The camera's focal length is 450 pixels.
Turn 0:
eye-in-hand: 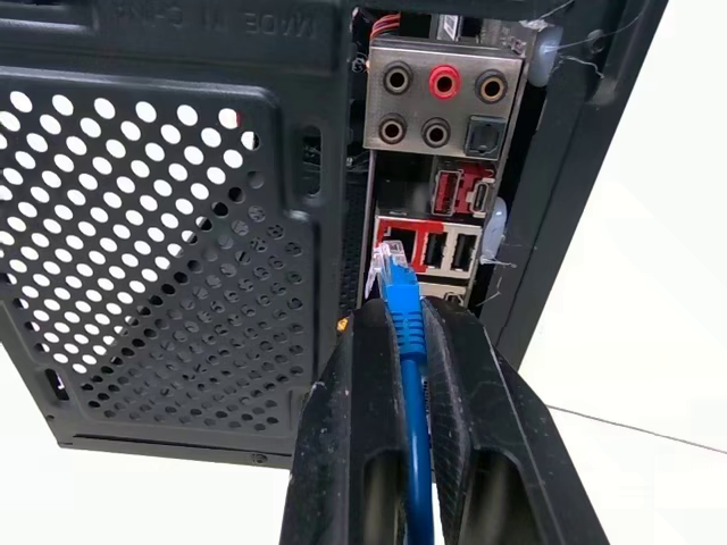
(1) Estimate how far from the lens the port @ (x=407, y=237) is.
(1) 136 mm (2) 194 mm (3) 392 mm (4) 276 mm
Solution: 1
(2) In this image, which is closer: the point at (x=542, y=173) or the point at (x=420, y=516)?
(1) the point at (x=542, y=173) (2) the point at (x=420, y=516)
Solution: 2
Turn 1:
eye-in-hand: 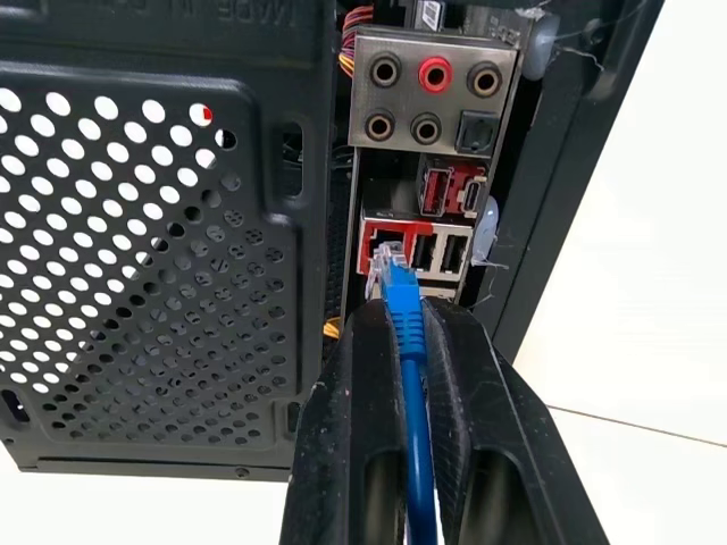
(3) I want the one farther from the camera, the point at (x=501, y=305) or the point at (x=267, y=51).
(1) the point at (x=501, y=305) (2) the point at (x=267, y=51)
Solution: 1
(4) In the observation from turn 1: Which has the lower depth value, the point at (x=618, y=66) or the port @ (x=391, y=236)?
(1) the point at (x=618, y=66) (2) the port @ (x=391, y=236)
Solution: 1
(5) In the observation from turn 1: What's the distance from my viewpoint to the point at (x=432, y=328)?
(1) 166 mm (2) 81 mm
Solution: 2
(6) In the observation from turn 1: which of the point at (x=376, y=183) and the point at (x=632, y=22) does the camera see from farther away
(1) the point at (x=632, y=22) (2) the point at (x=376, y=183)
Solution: 2
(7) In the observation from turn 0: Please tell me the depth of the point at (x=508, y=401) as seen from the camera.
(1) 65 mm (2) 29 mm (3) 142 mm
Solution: 1
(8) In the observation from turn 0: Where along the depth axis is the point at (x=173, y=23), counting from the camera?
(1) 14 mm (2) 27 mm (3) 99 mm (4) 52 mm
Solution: 3
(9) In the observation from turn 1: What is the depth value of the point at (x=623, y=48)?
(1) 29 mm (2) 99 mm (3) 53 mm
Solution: 2
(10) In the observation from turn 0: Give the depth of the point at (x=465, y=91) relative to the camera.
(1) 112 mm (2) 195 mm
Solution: 1
